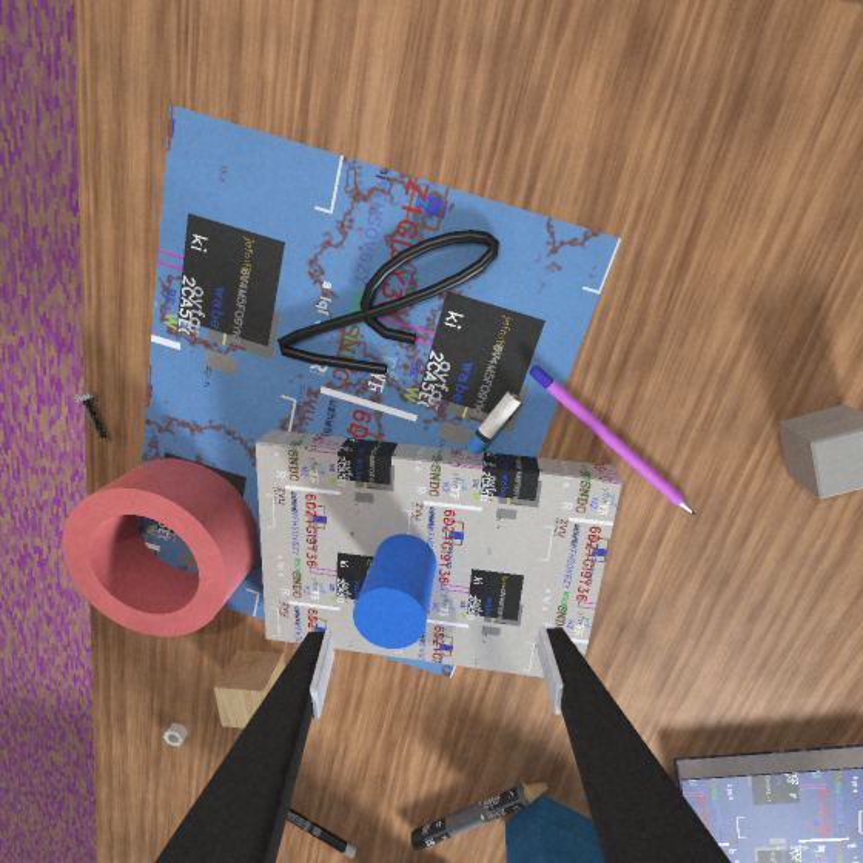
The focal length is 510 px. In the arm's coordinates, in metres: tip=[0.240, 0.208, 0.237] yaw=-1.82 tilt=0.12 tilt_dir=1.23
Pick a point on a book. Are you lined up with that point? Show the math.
Book: at (475, 526)
Where the gripper would land: (467, 430)
Gap right in the picture ≈ 0.007 m
Gap up in the picture ≈ -0.056 m
Picture right, in the arm's axes = (cos(yaw), sin(yaw)) = (cos(-1.82), sin(-1.82)) = (-0.247, -0.969)
Picture up, in the arm's axes = (-sin(yaw), cos(yaw)) = (0.969, -0.247)
Move = gap right * picture right + gap up * picture up = 0.007 * (-0.247, -0.969) + (-0.056) * (0.969, -0.247) = (-0.056, 0.007) m
Goal = tip + move = (0.240, 0.208) + (-0.056, 0.007) = (0.184, 0.215) m
Length of the move = sqrt((-0.056)^2 + 0.007^2) = 0.056 m
Lined up (within 0.02 m)? 0.056 >= 0.02, so no
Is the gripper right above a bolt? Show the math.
Bolt: at (91, 413)
Where the gripper would land: (467, 430)
Gap right in the picture ≈ -0.255 m
Gap up in the picture ≈ 0.008 m
Picture right, in the arm's axes = (cos(yaw), sin(yaw)) = (cos(-1.82), sin(-1.82)) = (-0.247, -0.969)
Picture up, in the arm's axes = (-sin(yaw), cos(yaw)) = (0.969, -0.247)
Move = gap right * picture right + gap up * picture up = -0.255 * (-0.247, -0.969) + 0.008 * (0.969, -0.247) = (0.071, 0.245) m
Goal = tip + move = (0.240, 0.208) + (0.071, 0.245) = (0.311, 0.453) m
Length of the move = sqrt(0.071^2 + 0.245^2) = 0.255 m
Lined up (within 0.02 m)? 0.255 >= 0.02, so no
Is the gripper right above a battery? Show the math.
Battery: at (493, 423)
Where the gripper would land: (467, 430)
Gap right in the picture ≈ 0.017 m
Gap up in the picture ≈ 0.009 m
Picture right, in the arm's axes = (cos(yaw), sin(yaw)) = (cos(-1.82), sin(-1.82)) = (-0.247, -0.969)
Picture up, in the arm's axes = (-sin(yaw), cos(yaw)) = (0.969, -0.247)
Move = gap right * picture right + gap up * picture up = 0.017 * (-0.247, -0.969) + 0.009 * (0.969, -0.247) = (0.005, -0.019) m
Goal = tip + move = (0.240, 0.208) + (0.005, -0.019) = (0.245, 0.189) m
Length of the move = sqrt(0.005^2 + (-0.019)^2) = 0.01965 m
Lined up (within 0.02 m)? 0.01965 < 0.02, so yes
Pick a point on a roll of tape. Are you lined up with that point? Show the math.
Roll of tape: at (136, 570)
Where the gripper would land: (467, 430)
Gap right in the picture ≈ -0.238 m
Gap up in the picture ≈ -0.106 m
Picture right, in the arm's axes = (cos(yaw), sin(yaw)) = (cos(-1.82), sin(-1.82)) = (-0.247, -0.969)
Picture up, in the arm's axes = (-sin(yaw), cos(yaw)) = (0.969, -0.247)
Move = gap right * picture right + gap up * picture up = -0.238 * (-0.247, -0.969) + (-0.106) * (0.969, -0.247) = (-0.044, 0.257) m
Goal = tip + move = (0.240, 0.208) + (-0.044, 0.257) = (0.196, 0.465) m
Length of the move = sqrt((-0.044)^2 + 0.257^2) = 0.261 m
Lined up (within 0.02 m)? 0.261 >= 0.02, so no
